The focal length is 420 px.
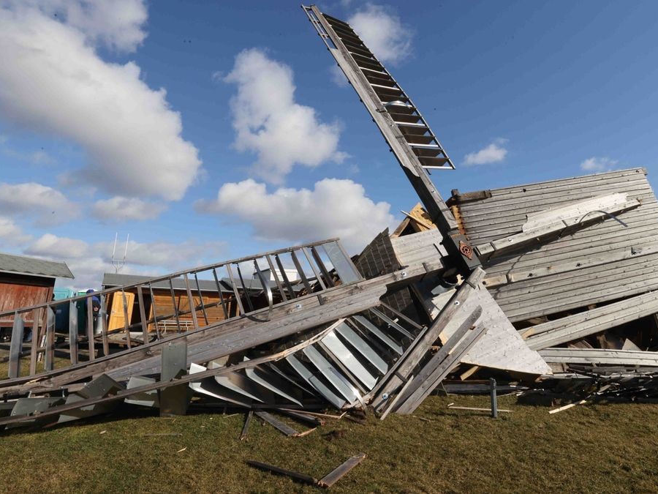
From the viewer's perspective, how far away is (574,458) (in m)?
5.60

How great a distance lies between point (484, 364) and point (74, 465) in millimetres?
8030

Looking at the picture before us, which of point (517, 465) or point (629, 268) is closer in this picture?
point (517, 465)

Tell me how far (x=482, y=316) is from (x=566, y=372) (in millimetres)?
2718

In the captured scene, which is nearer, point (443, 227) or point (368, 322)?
point (368, 322)

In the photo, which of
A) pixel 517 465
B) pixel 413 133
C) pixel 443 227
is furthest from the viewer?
pixel 413 133

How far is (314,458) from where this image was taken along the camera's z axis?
5861mm

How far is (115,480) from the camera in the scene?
17.8ft

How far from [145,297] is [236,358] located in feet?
52.1

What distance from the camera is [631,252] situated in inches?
498

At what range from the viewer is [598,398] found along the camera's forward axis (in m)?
8.70

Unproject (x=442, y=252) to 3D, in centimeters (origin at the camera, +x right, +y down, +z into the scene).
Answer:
(375, 17, 1338)

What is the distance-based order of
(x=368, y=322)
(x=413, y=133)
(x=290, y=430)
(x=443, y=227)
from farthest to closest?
(x=413, y=133), (x=443, y=227), (x=368, y=322), (x=290, y=430)

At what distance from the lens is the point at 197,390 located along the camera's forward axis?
7.54m

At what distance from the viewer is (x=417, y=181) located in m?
12.5

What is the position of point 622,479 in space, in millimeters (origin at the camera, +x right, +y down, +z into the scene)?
(3661, 2900, 4875)

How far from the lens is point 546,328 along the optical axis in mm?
11856

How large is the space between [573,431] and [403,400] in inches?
119

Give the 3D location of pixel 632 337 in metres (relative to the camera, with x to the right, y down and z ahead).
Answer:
(10.39, 3.10, 13.34)

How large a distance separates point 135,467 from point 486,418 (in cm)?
582

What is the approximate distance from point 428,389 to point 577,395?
3.55 m

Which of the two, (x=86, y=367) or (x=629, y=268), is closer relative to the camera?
(x=86, y=367)

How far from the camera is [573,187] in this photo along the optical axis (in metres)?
13.0
